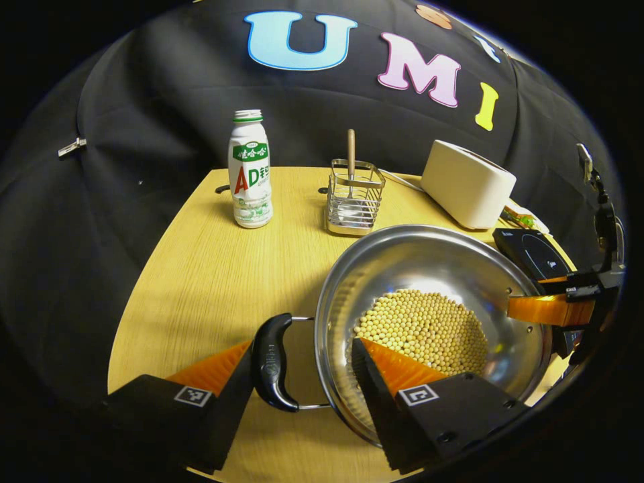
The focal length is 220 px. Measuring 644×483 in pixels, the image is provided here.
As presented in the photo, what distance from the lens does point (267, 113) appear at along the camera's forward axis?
1.612ft

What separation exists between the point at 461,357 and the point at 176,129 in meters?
0.759

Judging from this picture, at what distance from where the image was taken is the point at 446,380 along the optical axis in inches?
2.53

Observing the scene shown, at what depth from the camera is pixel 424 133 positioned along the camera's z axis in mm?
640

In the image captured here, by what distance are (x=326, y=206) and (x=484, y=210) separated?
0.333 meters

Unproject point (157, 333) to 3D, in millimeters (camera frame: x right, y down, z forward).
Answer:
(-166, 107, 154)

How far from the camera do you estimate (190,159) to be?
0.482 metres

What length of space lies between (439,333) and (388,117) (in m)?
0.701

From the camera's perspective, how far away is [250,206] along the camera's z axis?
29.1 cm

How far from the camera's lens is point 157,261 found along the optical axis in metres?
0.232

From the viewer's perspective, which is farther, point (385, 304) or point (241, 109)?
point (241, 109)

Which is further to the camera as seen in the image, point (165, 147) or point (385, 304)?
point (165, 147)

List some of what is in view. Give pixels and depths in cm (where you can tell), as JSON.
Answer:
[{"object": "white drink bottle", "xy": [249, 171], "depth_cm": 25.5}, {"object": "wire rack", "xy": [353, 204]}, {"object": "steel pot", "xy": [434, 268], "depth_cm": 24.4}]

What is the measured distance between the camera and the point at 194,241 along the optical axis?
277mm

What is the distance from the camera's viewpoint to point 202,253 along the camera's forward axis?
0.858ft

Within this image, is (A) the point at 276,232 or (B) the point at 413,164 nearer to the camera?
(A) the point at 276,232

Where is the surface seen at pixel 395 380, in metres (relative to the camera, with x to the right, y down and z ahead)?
(0.038, 0.077, 0.081)

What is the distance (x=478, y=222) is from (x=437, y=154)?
21.8 cm
